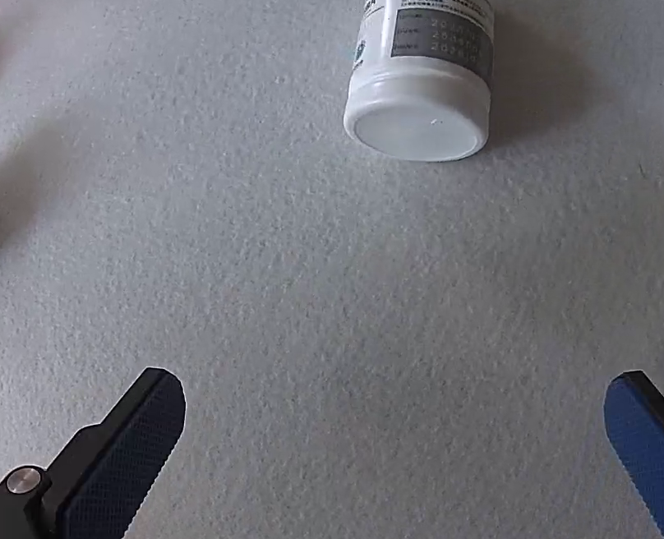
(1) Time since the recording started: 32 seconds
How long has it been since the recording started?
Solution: It has been 32 seconds since the recording started.
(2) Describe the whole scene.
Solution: A white container with a printed label lies on a plain grey, slightly textured surface near the top of the view. Two gripper fingers with black frames and blue pads reach in from the lower left and lower right corners. The space between the fingers is empty.
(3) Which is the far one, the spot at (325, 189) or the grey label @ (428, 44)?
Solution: the spot at (325, 189)
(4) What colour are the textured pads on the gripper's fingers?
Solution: Dark blue
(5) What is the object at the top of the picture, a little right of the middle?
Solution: It is a white plastic bottle with a printed label.
